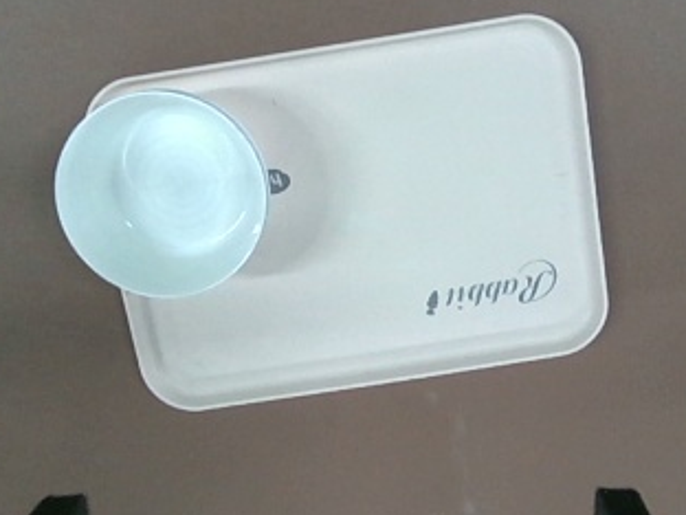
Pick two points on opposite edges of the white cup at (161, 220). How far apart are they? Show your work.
Physical span ~ 11.9 cm
Endpoints: (161, 91), (161, 296)
Span in the image = 296 - 91 = 205 px
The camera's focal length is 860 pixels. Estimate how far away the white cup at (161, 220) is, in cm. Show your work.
Distance = focal length * physical span / span in the image = 860 * 11.9 / 205 = 49.9 cm
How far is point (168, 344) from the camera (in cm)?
55.7
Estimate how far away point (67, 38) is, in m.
0.517
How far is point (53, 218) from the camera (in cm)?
54.0
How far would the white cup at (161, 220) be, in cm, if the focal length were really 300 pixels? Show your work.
Distance = focal length * physical span / span in the image = 300 * 11.9 / 205 = 17.4 cm
